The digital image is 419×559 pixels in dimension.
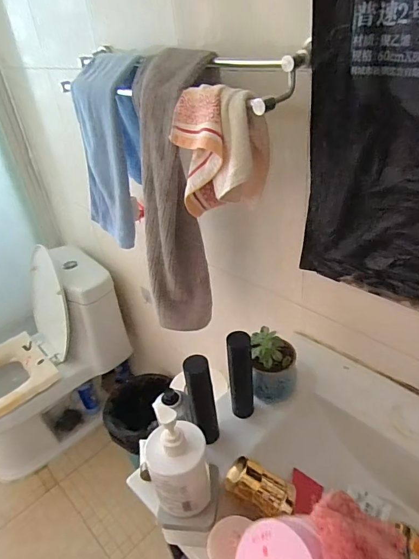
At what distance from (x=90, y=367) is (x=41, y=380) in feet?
0.554

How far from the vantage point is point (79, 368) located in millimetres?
1420

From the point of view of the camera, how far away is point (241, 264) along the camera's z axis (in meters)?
0.959

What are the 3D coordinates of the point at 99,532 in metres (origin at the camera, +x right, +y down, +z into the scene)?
(-0.343, 0.790, 1.245)

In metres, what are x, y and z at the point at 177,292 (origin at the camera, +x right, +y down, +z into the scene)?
(-0.068, 0.028, 0.850)

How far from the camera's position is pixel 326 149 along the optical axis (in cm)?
60.8

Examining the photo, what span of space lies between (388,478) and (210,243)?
59.7 cm

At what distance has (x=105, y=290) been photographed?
136.3 cm

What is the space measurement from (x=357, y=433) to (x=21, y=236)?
5.267 ft

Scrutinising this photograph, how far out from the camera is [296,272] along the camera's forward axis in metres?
0.854

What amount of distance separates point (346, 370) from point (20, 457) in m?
1.197

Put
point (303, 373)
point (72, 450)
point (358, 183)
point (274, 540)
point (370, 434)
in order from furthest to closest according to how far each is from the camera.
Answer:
point (72, 450), point (303, 373), point (370, 434), point (358, 183), point (274, 540)

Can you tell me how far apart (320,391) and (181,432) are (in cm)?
34.7

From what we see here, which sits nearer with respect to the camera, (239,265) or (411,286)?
(411,286)

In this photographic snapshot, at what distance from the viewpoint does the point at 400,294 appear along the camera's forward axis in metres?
0.650

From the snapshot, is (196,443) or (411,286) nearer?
(196,443)

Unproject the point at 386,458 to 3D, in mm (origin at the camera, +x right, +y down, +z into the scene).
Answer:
(295, 299, 663)

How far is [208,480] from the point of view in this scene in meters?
0.538

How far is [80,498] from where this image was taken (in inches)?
52.11

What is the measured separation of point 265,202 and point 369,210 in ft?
0.937

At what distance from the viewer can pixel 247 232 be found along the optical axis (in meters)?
0.921

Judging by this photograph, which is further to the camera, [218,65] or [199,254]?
[199,254]

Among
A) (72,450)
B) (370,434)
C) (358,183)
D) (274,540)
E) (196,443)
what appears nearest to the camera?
(274,540)
